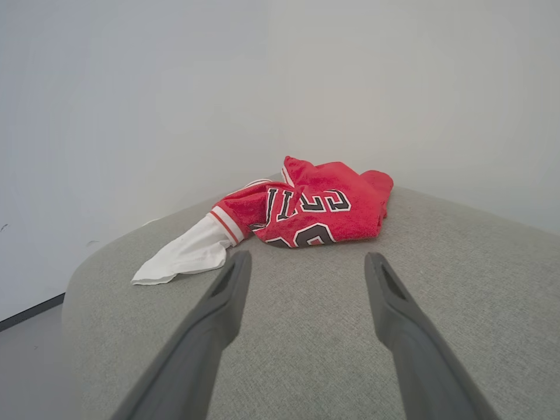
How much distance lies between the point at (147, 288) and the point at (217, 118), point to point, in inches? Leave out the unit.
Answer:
18.7
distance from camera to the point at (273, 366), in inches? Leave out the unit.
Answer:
8.9
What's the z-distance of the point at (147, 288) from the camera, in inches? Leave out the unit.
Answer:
14.0
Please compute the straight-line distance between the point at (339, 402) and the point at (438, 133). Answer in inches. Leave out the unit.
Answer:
21.1
